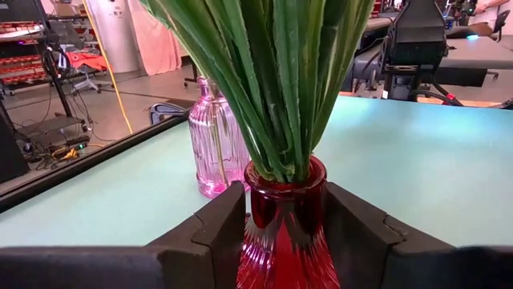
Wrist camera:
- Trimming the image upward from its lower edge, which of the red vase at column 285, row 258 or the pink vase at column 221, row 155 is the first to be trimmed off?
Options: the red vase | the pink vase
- the red vase
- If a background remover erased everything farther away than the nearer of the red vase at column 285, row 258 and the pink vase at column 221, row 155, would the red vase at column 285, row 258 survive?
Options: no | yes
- yes
